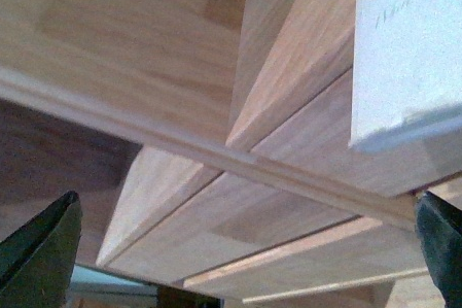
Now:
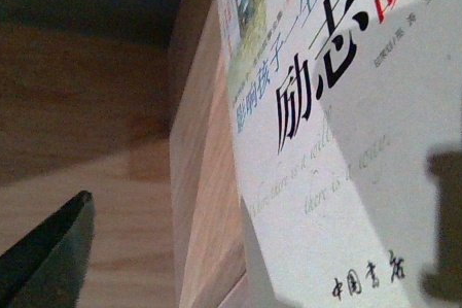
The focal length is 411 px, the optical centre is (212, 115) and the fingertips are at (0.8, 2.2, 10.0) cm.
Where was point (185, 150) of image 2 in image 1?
out of view
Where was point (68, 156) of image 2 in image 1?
out of view
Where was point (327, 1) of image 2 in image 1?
out of view
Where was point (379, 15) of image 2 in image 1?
out of view
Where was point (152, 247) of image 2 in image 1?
[216, 79]
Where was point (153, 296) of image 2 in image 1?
[210, 116]
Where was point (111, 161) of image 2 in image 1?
out of view
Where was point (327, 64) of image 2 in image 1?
out of view
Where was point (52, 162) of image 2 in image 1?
out of view
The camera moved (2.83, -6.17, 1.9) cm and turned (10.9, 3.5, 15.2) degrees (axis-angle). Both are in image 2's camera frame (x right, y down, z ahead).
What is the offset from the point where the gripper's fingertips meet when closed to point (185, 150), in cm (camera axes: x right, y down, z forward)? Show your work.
Same point in image 1: out of view, so can't triangulate
Depth by eye ≈ 31.4 cm
Right of the camera = (x - centre x) × depth / focal length = (185 - 212) × 31.4 / 411 = -2.1 cm
Down from the camera = (y - centre y) × depth / focal length = (150 - 115) × 31.4 / 411 = 2.7 cm
Offset = (right, down, depth) - fingertips = (-2.1, 2.7, 31.4) - (0.8, 2.2, 10.0) = (-2.9, 0.5, 21.4) cm
Between the fingers? no
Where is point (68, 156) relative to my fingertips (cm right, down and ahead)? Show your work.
Same point in image 1: out of view, so can't triangulate
Depth by eye ≈ 33.7 cm
Right of the camera = (x - centre x) × depth / focal length = (68 - 212) × 33.7 / 411 = -11.8 cm
Down from the camera = (y - centre y) × depth / focal length = (156 - 115) × 33.7 / 411 = 3.4 cm
Offset = (right, down, depth) - fingertips = (-11.8, 3.4, 33.7) - (0.8, 2.2, 10.0) = (-12.6, 1.2, 23.7) cm
Between the fingers? no
